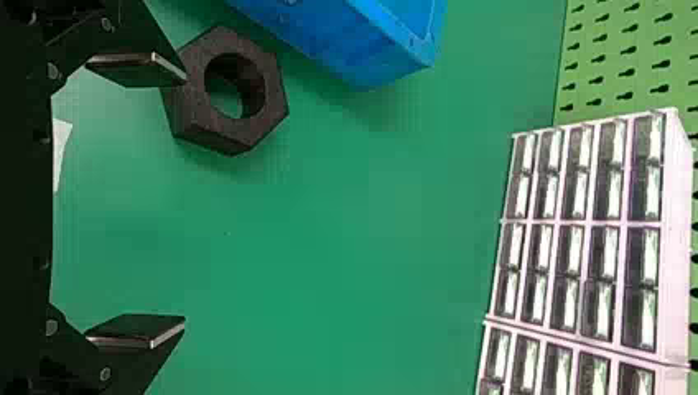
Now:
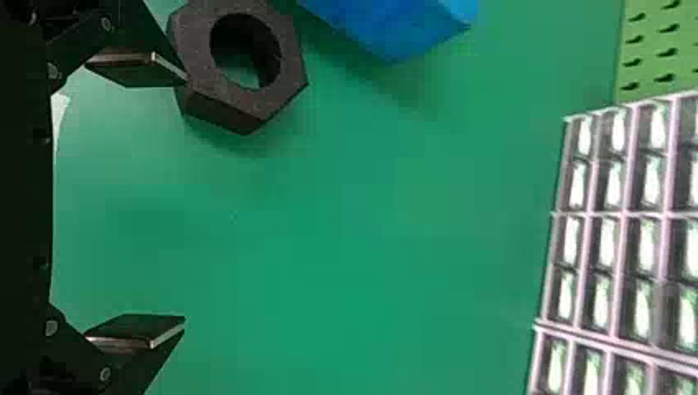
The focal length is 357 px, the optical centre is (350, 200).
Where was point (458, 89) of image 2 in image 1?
[419, 111]
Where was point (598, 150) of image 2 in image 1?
[538, 165]
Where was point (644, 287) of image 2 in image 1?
[572, 285]
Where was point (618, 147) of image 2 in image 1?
[554, 163]
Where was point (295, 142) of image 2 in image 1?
[275, 161]
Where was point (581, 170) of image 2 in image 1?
[525, 182]
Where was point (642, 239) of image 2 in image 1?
[572, 244]
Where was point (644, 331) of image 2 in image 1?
[571, 322]
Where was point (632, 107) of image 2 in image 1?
[566, 129]
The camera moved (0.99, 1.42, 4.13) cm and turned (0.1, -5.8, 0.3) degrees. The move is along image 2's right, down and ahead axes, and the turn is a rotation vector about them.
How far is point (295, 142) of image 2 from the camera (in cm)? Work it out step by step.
In image 1: (275, 161)
Lens distortion: small
Without the rotation = (275, 161) rotated by (-0.1, 5.8, -0.3) degrees = (312, 163)
Shift in y = 163 - 142 = 21 px
Pixels from centre = 163 - 200 = -37 px
Depth = (focal length * move down - pixels from centre * move ahead) / shift = (357 * 1.42 - (-37) * 4.13) / 21 = (506.94 - (-152.81)) / 21 = 659.75 / 21 = 31.4 cm
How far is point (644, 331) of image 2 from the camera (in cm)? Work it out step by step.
In image 1: (571, 322)
Lens distortion: small
Without the rotation = (571, 322) rotated by (-0.1, 5.8, -0.3) degrees = (625, 330)
Shift in x = 625 - 644 = -19 px
Pixels from centre = 625 - 350 = 275 px
Depth = (focal length * move right - pixels from centre * move ahead) / shift = (357 * 0.99 - 275 * 4.13) / (-19) = (353.43 - 1135.75) / (-19) = -782.32 / (-19) = 41.2 cm
